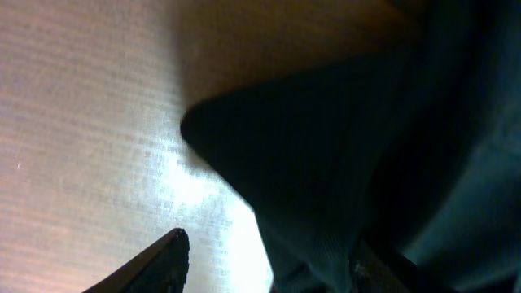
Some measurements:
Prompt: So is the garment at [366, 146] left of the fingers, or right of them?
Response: right

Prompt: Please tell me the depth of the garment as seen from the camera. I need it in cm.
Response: 11.5 centimeters

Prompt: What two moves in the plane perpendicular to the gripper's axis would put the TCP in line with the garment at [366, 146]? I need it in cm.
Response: 4.6 centimeters to the right, 2.2 centimeters up

